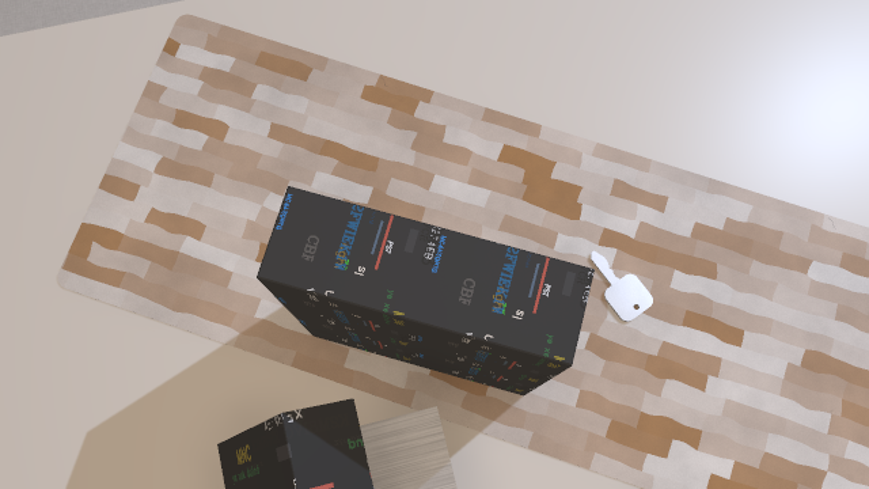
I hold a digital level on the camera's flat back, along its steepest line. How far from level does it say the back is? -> around 15 deg
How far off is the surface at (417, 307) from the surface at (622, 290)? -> around 23.7 cm
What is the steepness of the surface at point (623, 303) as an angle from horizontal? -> around 0 deg
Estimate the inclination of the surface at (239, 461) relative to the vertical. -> around 30 deg
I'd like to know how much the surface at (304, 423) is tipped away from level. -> around 30 deg
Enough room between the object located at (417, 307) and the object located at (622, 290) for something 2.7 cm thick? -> yes
